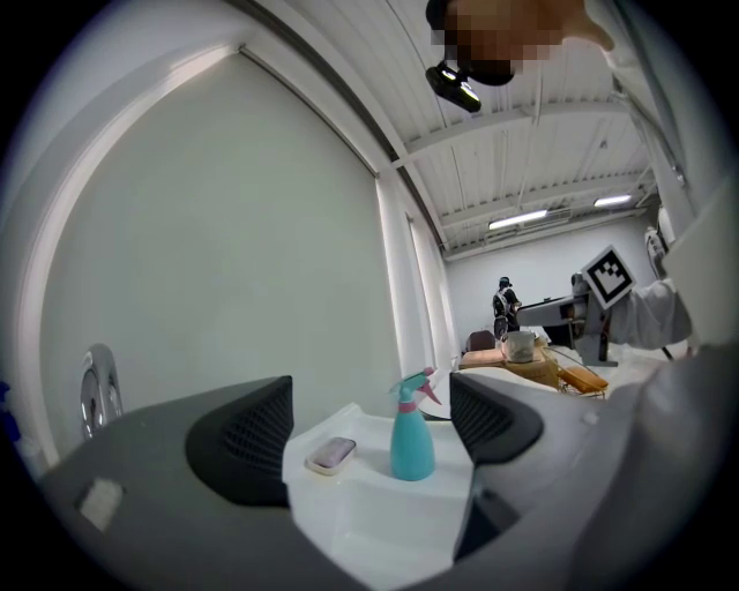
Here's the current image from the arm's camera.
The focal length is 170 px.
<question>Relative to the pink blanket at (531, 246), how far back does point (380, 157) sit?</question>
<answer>Not in frame</answer>
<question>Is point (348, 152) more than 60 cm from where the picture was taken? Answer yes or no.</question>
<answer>Yes</answer>
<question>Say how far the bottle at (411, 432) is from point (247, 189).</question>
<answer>75.2 cm</answer>
